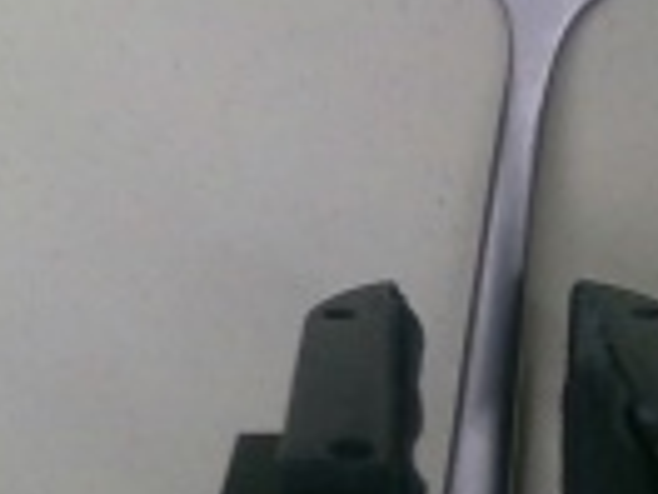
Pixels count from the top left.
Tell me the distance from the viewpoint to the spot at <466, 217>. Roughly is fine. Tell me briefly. 13 centimeters, roughly.
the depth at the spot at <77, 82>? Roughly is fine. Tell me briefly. 14 centimeters from the camera.
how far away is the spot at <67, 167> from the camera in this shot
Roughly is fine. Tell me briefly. 15 centimeters, roughly.
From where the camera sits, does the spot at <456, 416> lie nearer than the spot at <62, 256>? Yes.
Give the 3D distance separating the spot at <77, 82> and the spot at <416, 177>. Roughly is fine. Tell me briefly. Somewhere around 5 centimeters.
